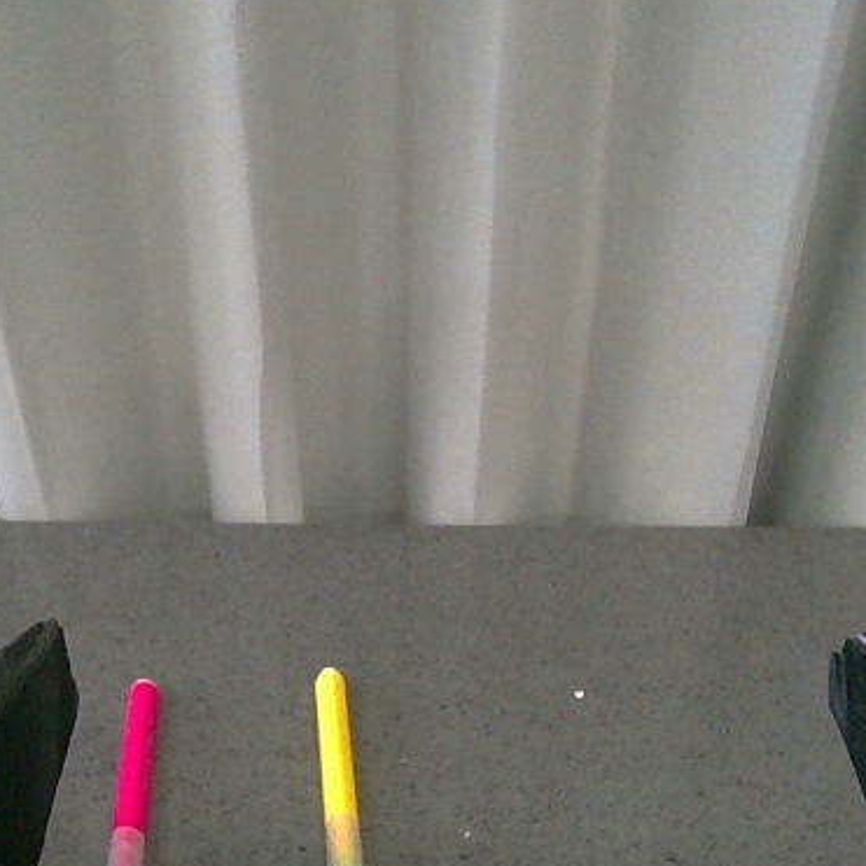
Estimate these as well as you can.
Operator: Is the pink pen located at the right of the gripper, in this picture?
(A) Yes (B) No
Robot: B
Operator: How far ahead of the fingertips is the pink pen, measured along the gripper's pointing direction?
(A) 16 cm (B) 32 cm (C) 12 cm (D) 23 cm
Robot: D
